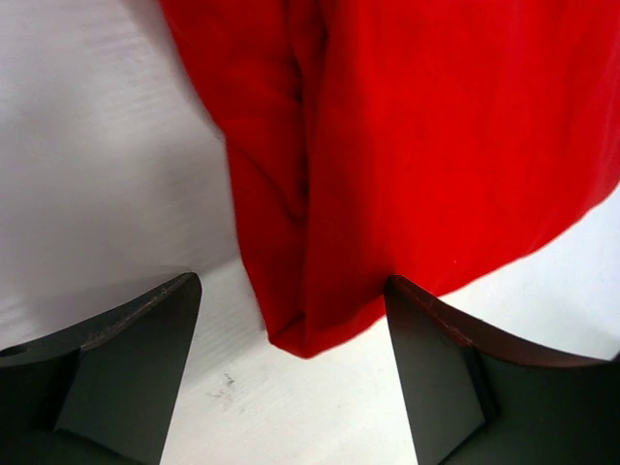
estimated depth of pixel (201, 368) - 168mm
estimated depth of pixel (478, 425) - 70mm
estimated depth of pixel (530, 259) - 308mm
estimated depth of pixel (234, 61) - 117mm
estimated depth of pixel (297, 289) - 164mm
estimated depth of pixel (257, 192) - 145mm
